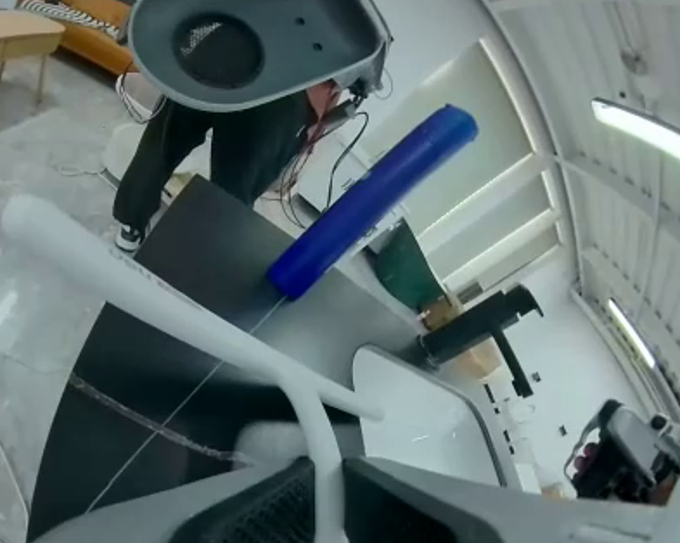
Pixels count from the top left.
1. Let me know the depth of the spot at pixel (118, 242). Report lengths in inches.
About 35 inches.
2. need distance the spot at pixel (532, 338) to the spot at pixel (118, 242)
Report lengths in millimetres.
About 6351 millimetres.
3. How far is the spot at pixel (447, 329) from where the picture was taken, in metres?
About 0.39 metres.
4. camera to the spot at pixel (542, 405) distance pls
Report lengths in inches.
About 149 inches.
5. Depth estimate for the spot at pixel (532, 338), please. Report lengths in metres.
About 4.67 metres.
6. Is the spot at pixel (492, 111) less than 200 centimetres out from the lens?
No.
